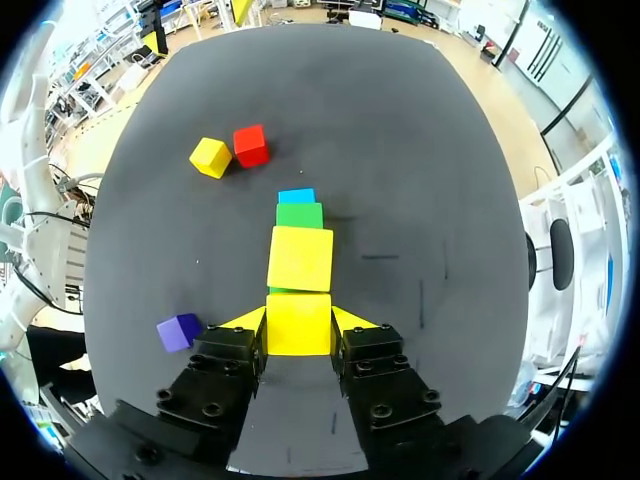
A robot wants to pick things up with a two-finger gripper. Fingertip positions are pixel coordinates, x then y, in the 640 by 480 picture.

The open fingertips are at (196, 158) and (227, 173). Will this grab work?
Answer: Yes

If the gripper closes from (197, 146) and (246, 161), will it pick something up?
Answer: No

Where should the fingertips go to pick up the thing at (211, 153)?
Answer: [[200, 190], [229, 137]]

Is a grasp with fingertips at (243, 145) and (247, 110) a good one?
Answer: No

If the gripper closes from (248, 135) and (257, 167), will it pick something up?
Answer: Yes

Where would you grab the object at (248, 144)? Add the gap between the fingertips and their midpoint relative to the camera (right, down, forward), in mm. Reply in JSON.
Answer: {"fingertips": [[236, 130], [281, 172]], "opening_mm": 85, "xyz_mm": [-53, -90, 209]}

